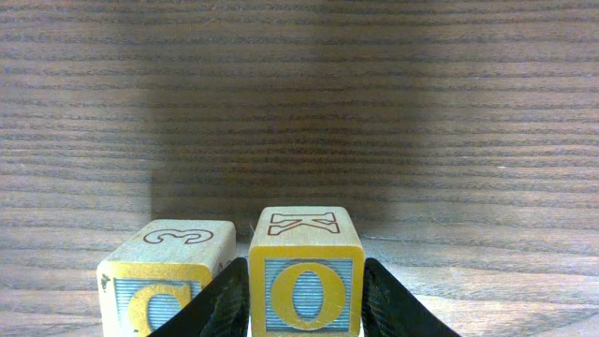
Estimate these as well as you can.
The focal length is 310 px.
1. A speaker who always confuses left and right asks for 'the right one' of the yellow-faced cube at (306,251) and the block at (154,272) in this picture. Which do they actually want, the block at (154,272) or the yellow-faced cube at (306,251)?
the block
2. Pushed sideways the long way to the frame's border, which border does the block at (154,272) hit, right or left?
right
